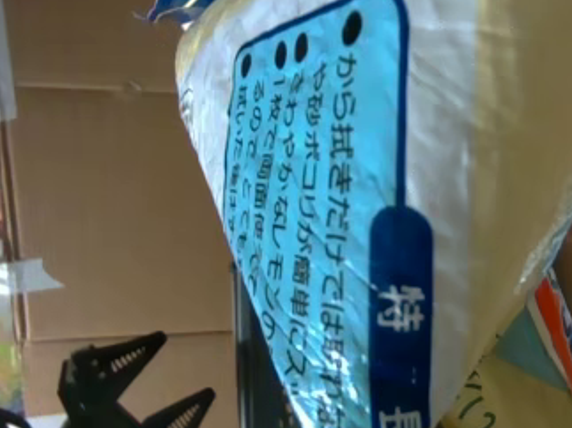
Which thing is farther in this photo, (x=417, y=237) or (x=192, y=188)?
(x=192, y=188)

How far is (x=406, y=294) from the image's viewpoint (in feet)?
0.21

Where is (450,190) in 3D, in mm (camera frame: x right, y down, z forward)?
(19, -3, 65)

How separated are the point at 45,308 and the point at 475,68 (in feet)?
3.25

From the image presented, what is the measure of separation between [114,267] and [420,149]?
3.077ft

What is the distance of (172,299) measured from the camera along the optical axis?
0.97 m

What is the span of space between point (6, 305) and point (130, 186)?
0.870ft

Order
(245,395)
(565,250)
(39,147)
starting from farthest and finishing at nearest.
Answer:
1. (39,147)
2. (245,395)
3. (565,250)

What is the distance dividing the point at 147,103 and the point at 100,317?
1.139 feet

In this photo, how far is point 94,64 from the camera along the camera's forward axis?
90.9 cm

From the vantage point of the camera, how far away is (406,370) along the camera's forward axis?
0.06 meters

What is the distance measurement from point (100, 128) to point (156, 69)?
4.80 inches

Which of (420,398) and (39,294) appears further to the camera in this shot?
(39,294)

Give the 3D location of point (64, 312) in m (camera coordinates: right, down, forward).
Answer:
(-0.343, 0.157, 0.962)

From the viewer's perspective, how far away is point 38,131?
916 millimetres

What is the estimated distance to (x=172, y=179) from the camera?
94.5 cm

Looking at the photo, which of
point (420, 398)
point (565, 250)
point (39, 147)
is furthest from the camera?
point (39, 147)

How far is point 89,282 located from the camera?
956mm

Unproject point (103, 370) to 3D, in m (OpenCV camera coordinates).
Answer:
(-0.157, 0.138, 0.526)

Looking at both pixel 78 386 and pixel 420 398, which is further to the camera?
pixel 78 386

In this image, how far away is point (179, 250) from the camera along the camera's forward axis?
96.0 cm

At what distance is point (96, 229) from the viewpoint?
0.94 meters

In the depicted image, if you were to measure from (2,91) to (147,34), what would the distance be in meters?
0.22
